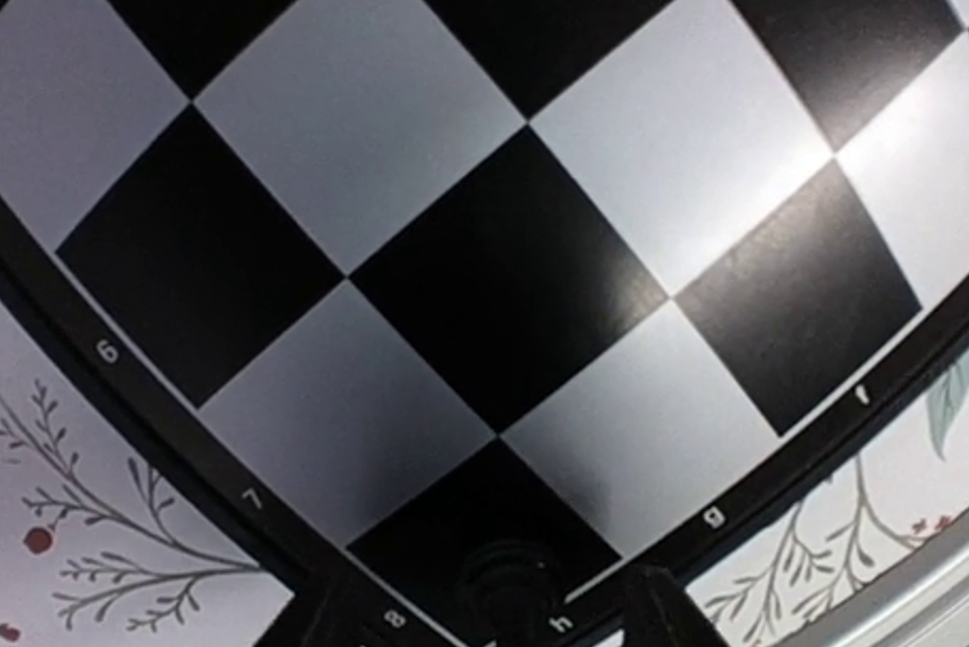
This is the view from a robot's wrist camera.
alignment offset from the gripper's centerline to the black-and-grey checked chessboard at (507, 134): right 0.2cm, up 5.9cm
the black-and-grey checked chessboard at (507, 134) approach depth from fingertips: 2.7cm
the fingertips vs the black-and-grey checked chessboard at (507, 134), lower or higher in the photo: lower
